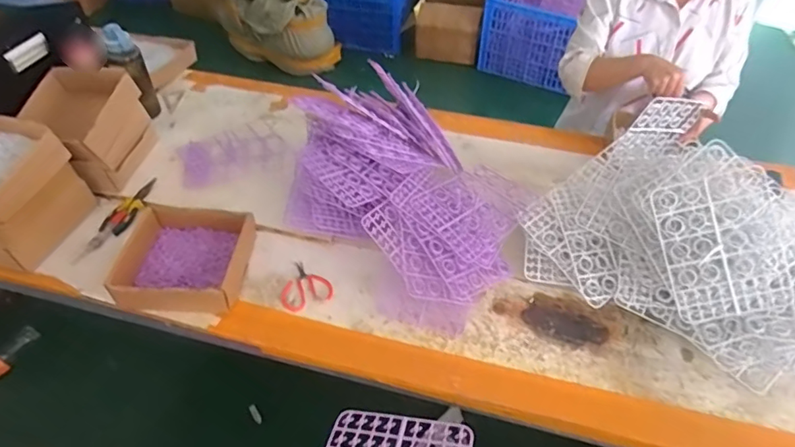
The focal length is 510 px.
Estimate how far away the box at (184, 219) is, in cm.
99.7
